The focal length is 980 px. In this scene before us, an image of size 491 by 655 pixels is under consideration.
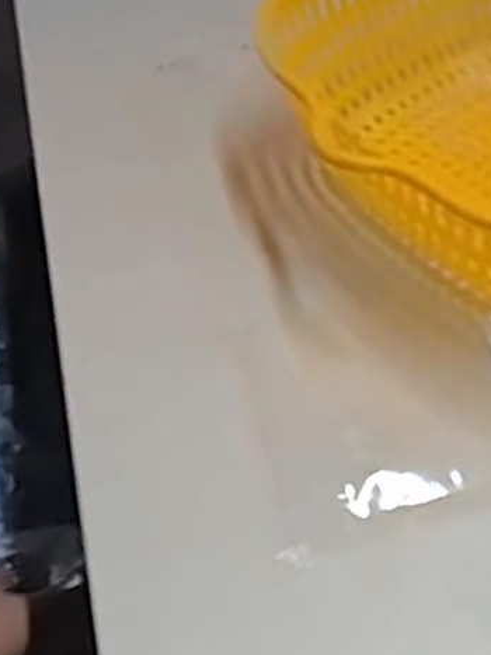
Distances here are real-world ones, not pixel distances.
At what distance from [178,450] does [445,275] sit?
132 millimetres

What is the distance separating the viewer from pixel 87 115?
1.543 feet

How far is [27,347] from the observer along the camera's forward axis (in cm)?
79.6

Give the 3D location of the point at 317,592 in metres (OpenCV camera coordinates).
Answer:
(0.031, 0.110, 0.422)

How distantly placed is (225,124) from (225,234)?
6.0 centimetres

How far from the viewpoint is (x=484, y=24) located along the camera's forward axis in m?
0.479

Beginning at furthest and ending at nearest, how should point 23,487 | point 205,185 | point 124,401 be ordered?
point 23,487 → point 205,185 → point 124,401

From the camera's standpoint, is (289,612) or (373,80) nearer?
(289,612)

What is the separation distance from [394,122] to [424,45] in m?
0.048

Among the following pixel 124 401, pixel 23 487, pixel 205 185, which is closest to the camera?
pixel 124 401

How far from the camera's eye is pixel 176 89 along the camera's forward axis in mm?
477

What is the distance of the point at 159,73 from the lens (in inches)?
19.13

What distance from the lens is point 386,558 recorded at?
16.65 inches

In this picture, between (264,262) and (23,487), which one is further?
(23,487)

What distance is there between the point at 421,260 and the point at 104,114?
0.173 m

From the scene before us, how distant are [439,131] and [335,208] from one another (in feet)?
0.223

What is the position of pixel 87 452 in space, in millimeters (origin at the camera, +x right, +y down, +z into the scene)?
(-59, 46, 374)

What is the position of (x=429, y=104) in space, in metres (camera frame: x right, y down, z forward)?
(0.091, -0.110, 0.470)

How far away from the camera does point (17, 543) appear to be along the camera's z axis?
0.683m

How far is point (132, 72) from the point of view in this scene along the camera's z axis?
49.1 centimetres

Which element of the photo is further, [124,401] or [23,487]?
[23,487]

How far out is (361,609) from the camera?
1.400 ft

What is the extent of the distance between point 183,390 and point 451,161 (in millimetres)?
162
